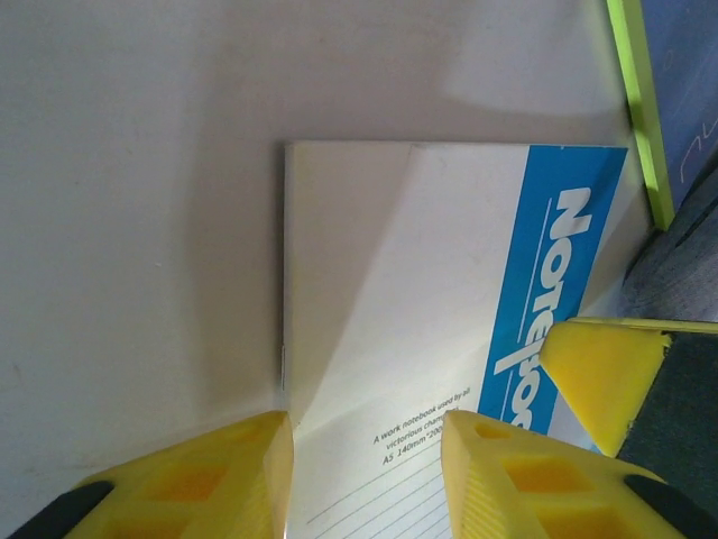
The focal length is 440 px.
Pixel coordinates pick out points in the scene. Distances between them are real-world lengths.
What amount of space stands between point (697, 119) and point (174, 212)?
21.7cm

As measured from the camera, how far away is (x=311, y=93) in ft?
0.253

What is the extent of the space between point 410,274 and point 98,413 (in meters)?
0.070

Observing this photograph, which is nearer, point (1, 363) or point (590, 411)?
point (1, 363)

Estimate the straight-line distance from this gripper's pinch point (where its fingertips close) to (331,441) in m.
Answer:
0.020

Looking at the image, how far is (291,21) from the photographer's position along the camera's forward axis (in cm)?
7.1

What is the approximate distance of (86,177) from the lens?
0.060m

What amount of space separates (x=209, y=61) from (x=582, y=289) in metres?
0.163

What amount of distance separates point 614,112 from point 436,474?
0.136m

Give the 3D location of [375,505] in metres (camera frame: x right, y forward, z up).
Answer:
(0.005, 0.131, -0.071)

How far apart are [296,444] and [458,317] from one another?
0.186 ft

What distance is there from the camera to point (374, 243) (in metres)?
0.098

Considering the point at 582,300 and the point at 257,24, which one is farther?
the point at 582,300

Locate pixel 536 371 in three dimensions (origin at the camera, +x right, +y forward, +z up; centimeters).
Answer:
(7.0, 17.5, -4.1)

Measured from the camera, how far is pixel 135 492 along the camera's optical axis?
0.201 ft

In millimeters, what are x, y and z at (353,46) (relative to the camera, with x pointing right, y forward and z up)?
(-1, 79, 40)

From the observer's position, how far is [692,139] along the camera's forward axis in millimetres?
191

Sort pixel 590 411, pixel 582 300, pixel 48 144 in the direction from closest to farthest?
pixel 48 144 → pixel 590 411 → pixel 582 300

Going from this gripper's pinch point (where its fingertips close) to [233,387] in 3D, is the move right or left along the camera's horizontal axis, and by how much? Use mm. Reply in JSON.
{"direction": "left", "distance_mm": 26}

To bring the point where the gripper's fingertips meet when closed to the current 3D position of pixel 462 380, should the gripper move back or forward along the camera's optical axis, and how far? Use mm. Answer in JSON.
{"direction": "forward", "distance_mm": 46}

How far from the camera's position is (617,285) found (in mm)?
200

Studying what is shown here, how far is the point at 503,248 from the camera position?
130 millimetres

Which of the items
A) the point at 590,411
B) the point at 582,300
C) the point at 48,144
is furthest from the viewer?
the point at 582,300

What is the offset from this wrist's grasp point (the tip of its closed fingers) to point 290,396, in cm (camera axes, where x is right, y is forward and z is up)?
(-1.7, 0.3, 0.7)

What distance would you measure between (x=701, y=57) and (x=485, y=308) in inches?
5.40

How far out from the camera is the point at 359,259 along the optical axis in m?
0.096

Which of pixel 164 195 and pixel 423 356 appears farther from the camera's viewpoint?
pixel 423 356
